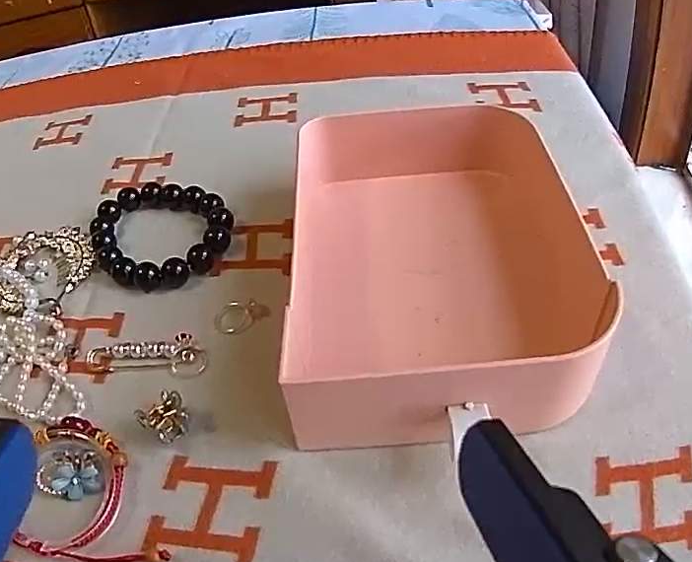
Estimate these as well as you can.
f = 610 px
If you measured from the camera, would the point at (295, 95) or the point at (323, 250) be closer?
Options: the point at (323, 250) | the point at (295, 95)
the point at (323, 250)

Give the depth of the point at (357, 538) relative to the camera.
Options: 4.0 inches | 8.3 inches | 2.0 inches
8.3 inches

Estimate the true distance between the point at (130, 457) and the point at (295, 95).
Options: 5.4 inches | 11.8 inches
11.8 inches

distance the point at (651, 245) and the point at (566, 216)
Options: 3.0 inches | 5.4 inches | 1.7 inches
3.0 inches

